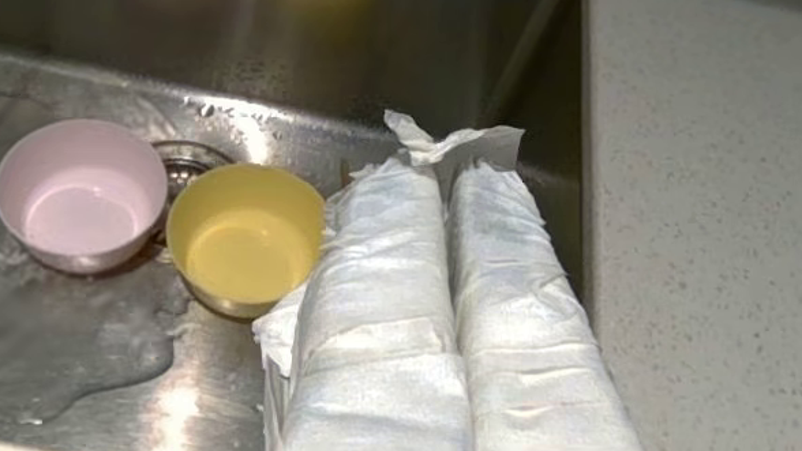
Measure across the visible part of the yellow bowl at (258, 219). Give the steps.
Actual size ~ 11.5 cm
Endpoints: (191, 287), (300, 179)
Apparent size = sqrt((300 - 191)**2 + (287 - 179)**2) = 153 px
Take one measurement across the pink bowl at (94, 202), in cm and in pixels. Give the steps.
Actual size ~ 12.0 cm
Endpoints: (11, 149), (147, 236)
Apparent size = sqrt((147 - 11)**2 + (236 - 149)**2) = 161 px
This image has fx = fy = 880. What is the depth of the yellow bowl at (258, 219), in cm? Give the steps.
Distance = focal length * actual size / apparent size = 880 * 11.5 / 153 = 66.1 cm
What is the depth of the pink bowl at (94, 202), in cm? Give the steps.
Distance = focal length * actual size / apparent size = 880 * 12.0 / 161 = 65.6 cm
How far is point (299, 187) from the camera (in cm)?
66.3
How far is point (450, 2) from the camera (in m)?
0.639
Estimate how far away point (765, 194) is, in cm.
49.1
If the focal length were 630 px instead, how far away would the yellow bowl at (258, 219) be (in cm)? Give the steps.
Distance = focal length * actual size / apparent size = 630 * 11.5 / 153 = 47.4 cm
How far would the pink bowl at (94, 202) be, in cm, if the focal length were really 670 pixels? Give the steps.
Distance = focal length * actual size / apparent size = 670 * 12.0 / 161 = 49.9 cm
